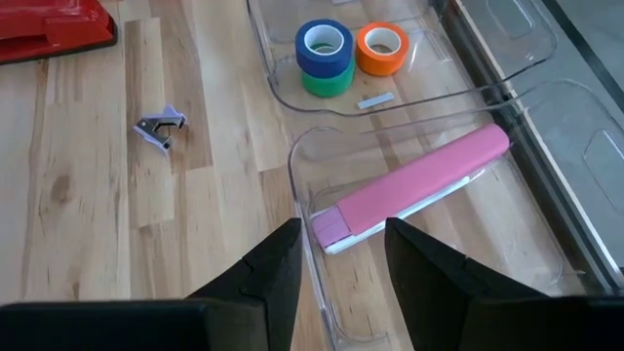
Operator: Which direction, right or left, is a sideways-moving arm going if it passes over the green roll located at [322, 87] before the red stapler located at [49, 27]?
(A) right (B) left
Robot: (B) left
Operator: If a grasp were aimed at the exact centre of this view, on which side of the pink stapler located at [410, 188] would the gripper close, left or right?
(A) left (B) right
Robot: (A) left
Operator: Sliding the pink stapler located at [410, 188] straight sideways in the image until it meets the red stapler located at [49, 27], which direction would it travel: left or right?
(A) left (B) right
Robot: (A) left
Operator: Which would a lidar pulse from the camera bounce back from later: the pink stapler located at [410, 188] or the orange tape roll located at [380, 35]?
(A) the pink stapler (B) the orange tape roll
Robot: (B) the orange tape roll
